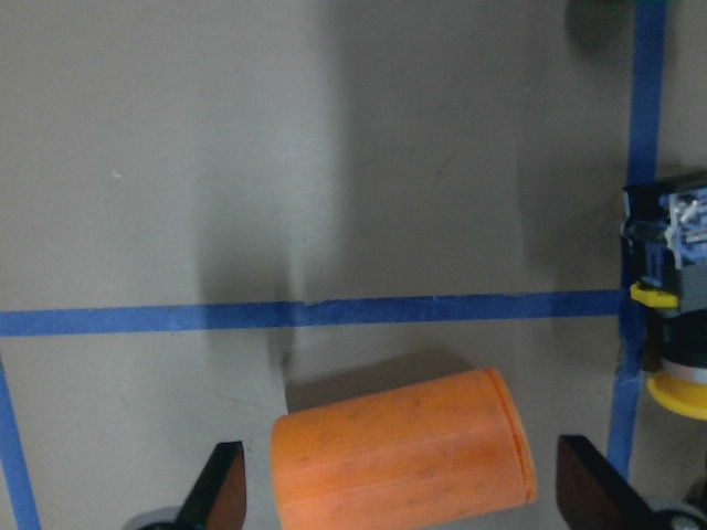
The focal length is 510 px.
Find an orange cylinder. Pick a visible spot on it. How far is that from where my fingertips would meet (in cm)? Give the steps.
Where the fingertips would meet: at (396, 450), depth ≈ 16.0 cm
Orange cylinder: at (428, 453), depth ≈ 15.8 cm
Forward = object depth − fingertip depth = 15.8 − 16.0 = -0.2 cm
Right of the fingertips ≈ 1.0 cm
Down from the fingertips ≈ 0.0 cm
Straight-line distance = √(forward² + right² + down²) = √((-0.2)² + 1.0² + 0.0²) = 1.0 cm
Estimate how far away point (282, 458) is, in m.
0.164
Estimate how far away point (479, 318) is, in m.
0.190
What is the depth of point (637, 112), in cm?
17.3
